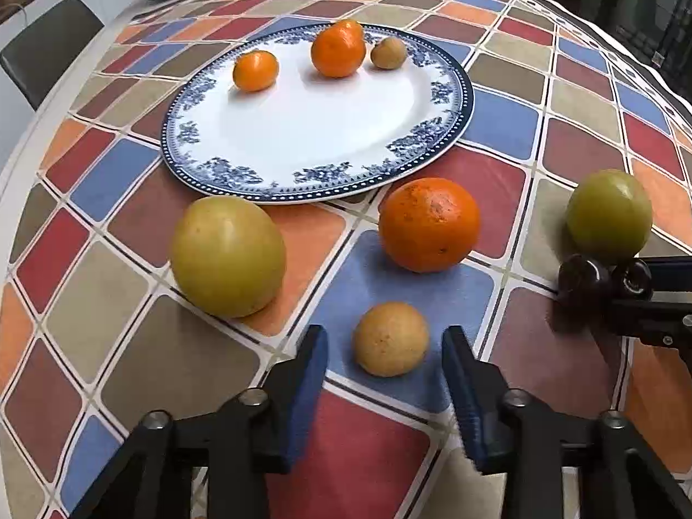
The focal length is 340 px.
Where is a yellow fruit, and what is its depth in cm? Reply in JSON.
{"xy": [227, 248], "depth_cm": 10.9}
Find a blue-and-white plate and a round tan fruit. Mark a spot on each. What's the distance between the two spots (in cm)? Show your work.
Blue-and-white plate: at (313, 137), depth ≈ 19.0 cm
Round tan fruit: at (389, 340), depth ≈ 11.3 cm
Offset in the image plane ≈ 10.7 cm
Depth offset = 19.0 - 11.3 = 7.7 cm
Total distance = √(offset in the image plane² + depth offset²) = √(10.7² + 7.7²) = 13.2 cm
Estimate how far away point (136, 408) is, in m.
0.109
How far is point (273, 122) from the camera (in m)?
0.197
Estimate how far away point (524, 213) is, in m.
0.170
